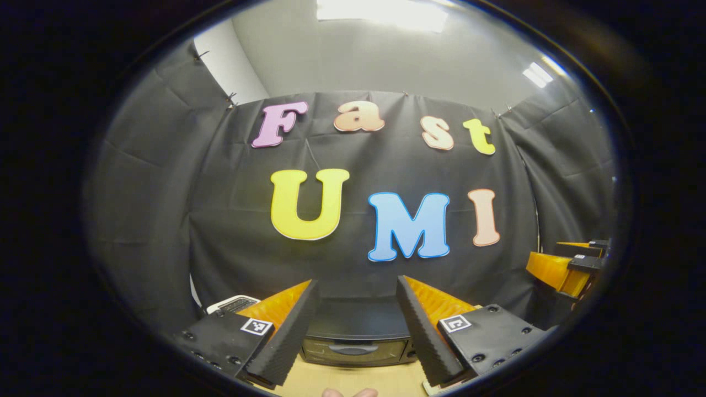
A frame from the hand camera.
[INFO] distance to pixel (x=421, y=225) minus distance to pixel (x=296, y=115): -17.9 centimeters
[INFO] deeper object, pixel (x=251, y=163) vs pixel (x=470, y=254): pixel (x=251, y=163)
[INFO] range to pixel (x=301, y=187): 74.3 centimeters
